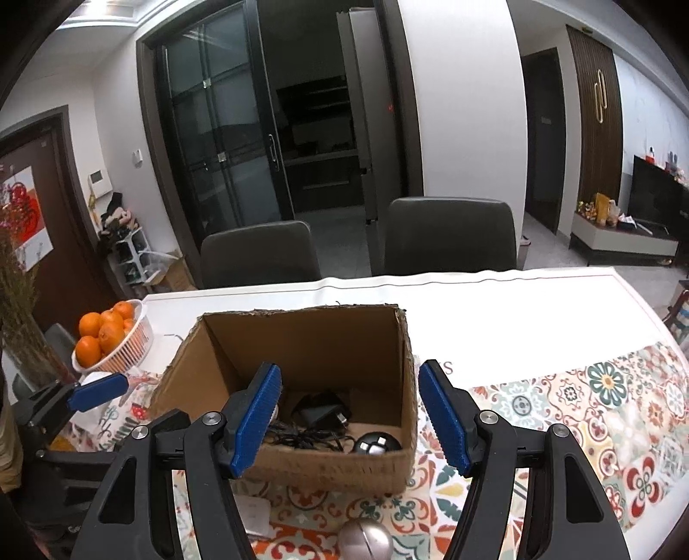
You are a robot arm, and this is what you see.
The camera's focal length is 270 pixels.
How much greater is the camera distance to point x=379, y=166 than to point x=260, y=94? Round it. 13 in.
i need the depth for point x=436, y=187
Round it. 47 in.
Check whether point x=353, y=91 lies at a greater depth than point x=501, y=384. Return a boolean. True
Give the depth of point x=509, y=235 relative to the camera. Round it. 24 in.
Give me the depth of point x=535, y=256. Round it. 74 in.
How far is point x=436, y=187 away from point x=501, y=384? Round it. 44 in.
